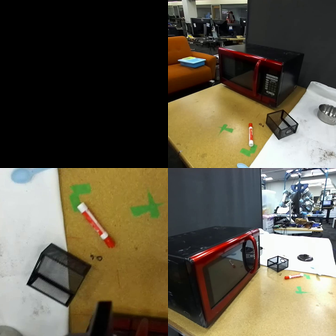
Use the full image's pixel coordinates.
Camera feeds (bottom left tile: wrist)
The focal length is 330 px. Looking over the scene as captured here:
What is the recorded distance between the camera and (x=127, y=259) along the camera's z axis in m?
0.770

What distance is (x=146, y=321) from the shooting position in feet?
2.509

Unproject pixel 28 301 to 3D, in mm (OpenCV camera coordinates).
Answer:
(-143, 132, 900)

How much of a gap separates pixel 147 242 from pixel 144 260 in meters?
0.045

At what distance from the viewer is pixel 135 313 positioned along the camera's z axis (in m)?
0.820

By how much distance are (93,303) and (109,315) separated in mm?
712

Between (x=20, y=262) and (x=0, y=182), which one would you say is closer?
(x=0, y=182)

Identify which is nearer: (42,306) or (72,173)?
(72,173)

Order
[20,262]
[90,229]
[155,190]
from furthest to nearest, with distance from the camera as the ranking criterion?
[20,262] > [90,229] > [155,190]

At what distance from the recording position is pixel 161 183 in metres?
0.678

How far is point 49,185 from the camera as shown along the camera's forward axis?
751mm

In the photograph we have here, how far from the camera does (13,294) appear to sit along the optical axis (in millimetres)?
903

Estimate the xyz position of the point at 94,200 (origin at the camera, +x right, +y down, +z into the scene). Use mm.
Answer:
(25, -111, 739)

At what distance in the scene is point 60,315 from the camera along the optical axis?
0.893 metres

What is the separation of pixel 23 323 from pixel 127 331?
314mm

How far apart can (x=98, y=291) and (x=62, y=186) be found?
0.265 metres

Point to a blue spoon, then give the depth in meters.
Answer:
(23, 174), 0.746 meters

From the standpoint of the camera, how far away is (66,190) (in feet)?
2.453
